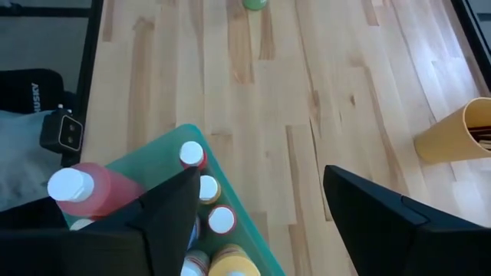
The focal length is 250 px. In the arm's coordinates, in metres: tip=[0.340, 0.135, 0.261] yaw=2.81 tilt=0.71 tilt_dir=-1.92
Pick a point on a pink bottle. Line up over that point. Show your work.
Pink bottle: pixel (90, 191)
Where the gripper would land: (249, 212)
Error right in the image ≈ -0.146 m
Error up in the image ≈ 0.009 m
Image right, in the arm's axes = (cos(yaw), sin(yaw)) = (cos(2.81), sin(2.81)) = (-0.946, 0.326)
Image up, in the arm's axes = (-sin(yaw), cos(yaw)) = (-0.326, -0.946)
Move = error right × image right + error up × image up = -0.146 × (-0.946, 0.326) + 0.009 × (-0.326, -0.946) = (0.135, -0.056) m
Target = tip + move = (0.340, 0.135) + (0.135, -0.056) = (0.475, 0.079) m
Distance to move = √(0.135² + (-0.056)²) = 0.146 m
Lined up already (within 0.02 m)? 0.146 ≥ 0.02, so no
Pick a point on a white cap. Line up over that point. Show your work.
White cap: pixel (70, 183)
Where the gripper would land: (249, 212)
Error right in the image ≈ -0.152 m
Error up in the image ≈ 0.012 m
Image right, in the arm's axes = (cos(yaw), sin(yaw)) = (cos(2.81), sin(2.81)) = (-0.946, 0.326)
Image up, in the arm's axes = (-sin(yaw), cos(yaw)) = (-0.326, -0.946)
Move = error right × image right + error up × image up = -0.152 × (-0.946, 0.326) + 0.012 × (-0.326, -0.946) = (0.140, -0.061) m
Target = tip + move = (0.340, 0.135) + (0.140, -0.061) = (0.480, 0.074) m
Distance to move = √(0.140² + (-0.061)²) = 0.153 m
Lined up already (within 0.02 m)? 0.153 ≥ 0.02, so no
